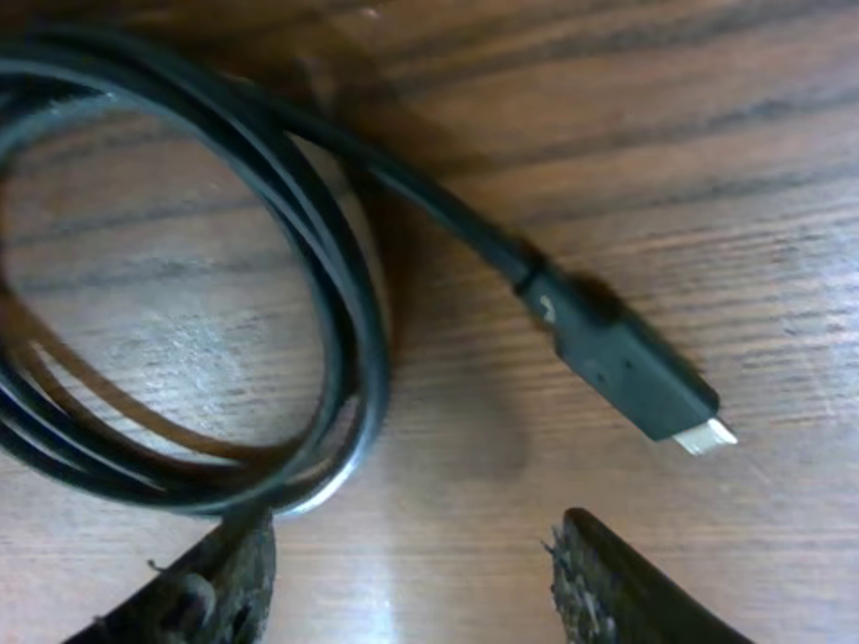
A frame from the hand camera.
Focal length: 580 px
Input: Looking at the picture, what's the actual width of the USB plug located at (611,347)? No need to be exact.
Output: 1 centimeter, roughly.
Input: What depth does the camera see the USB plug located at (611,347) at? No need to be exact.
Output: About 8 centimeters from the camera.
